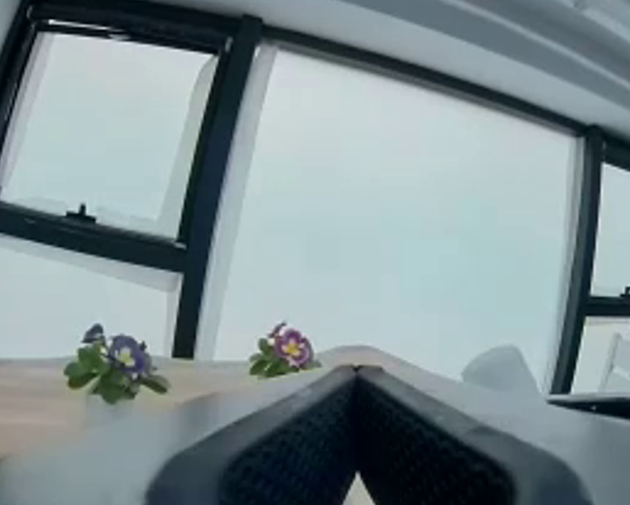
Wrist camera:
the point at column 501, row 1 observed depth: 102 centimeters
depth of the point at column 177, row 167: 124 centimeters
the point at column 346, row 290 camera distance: 137 centimeters
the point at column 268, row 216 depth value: 131 centimeters
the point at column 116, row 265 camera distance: 123 centimeters
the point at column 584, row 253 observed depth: 145 centimeters
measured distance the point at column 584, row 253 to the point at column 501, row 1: 116 centimeters
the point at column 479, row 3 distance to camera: 101 centimeters
